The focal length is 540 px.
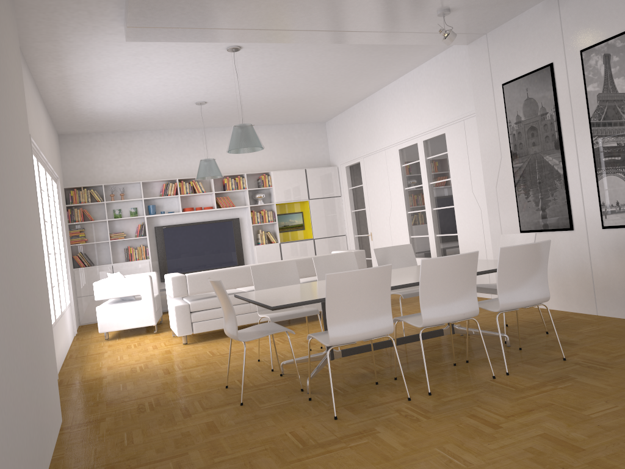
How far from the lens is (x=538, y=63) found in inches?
232

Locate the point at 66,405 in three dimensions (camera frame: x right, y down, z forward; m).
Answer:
(-2.05, 1.52, 4.51)

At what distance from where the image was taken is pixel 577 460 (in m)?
2.53

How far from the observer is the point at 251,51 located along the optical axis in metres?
6.74

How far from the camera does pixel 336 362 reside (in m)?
4.87

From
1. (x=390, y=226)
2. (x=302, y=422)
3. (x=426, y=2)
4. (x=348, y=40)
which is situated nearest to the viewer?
(x=302, y=422)

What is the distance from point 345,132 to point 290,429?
828 cm

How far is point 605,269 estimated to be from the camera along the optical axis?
17.6ft

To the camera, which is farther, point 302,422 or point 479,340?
point 479,340

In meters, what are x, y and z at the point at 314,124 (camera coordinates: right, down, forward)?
(0.03, -2.15, 11.80)

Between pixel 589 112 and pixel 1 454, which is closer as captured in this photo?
pixel 1 454

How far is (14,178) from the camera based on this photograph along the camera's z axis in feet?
10.5

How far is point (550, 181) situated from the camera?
19.3ft

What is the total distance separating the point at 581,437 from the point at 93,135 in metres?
9.67

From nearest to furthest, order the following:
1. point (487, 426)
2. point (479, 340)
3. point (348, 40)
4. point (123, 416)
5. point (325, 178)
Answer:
point (487, 426), point (123, 416), point (479, 340), point (348, 40), point (325, 178)

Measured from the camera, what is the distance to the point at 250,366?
16.7ft

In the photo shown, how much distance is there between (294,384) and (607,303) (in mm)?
3292

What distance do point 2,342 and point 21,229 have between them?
1077 millimetres

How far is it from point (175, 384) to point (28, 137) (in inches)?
93.5

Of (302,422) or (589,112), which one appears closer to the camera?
(302,422)

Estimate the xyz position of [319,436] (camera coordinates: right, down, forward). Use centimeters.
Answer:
(4, 126, 319)

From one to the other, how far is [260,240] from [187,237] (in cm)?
144

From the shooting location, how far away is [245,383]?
14.8ft
